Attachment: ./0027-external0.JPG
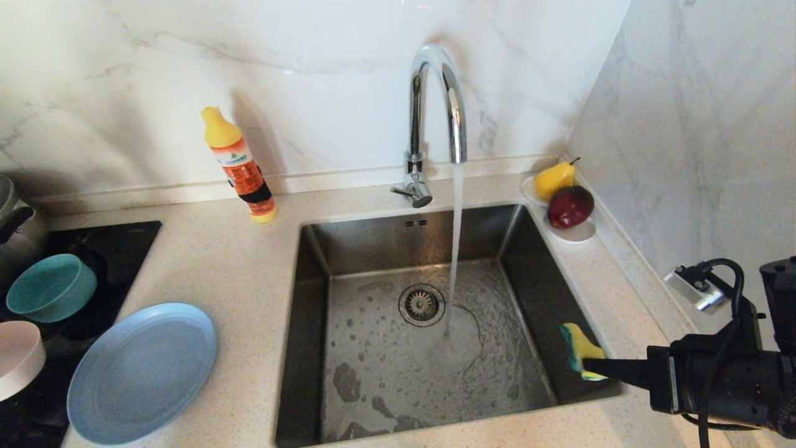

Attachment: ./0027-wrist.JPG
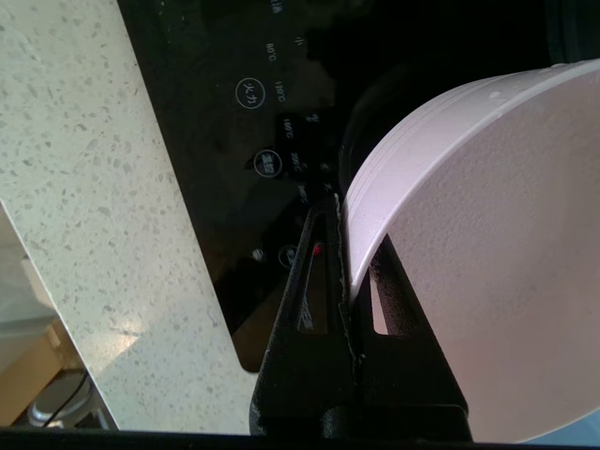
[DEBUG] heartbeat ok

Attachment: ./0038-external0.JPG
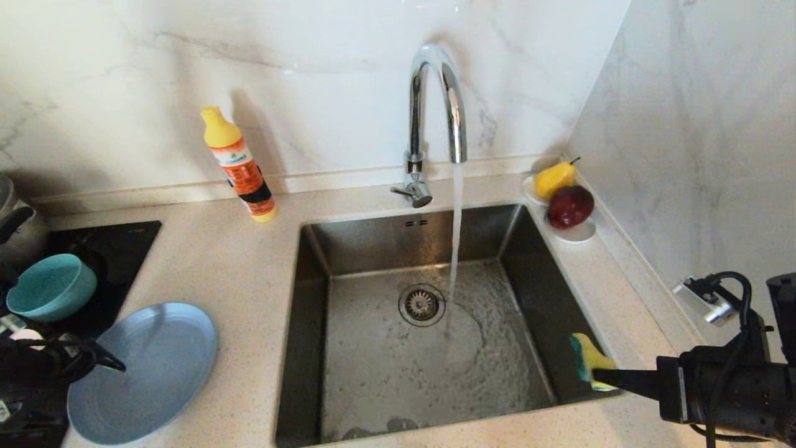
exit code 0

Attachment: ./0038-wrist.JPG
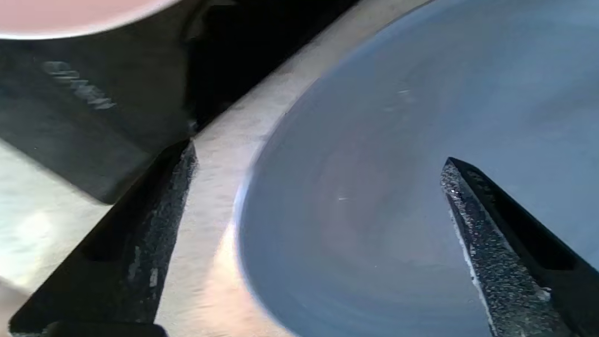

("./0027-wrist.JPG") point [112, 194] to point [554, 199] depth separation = 3.2 centimeters.
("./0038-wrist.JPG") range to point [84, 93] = 13.1 centimeters.
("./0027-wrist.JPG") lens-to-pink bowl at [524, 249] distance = 18.5 centimeters.
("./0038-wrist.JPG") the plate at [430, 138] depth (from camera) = 15.2 centimeters.
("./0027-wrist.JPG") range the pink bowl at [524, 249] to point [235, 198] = 13.7 centimeters.
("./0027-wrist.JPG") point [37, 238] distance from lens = 20.8 centimeters.
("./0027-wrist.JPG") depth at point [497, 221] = 17.7 centimeters.
